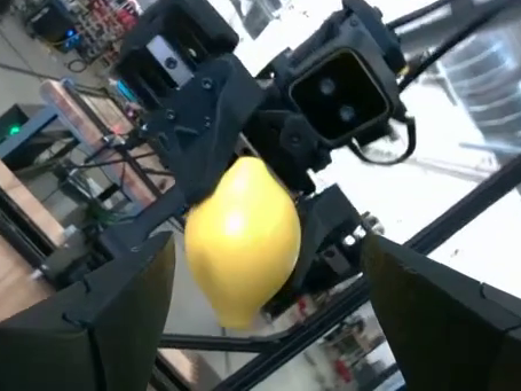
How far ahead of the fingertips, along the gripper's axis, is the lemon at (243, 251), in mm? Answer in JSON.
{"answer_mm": 16}
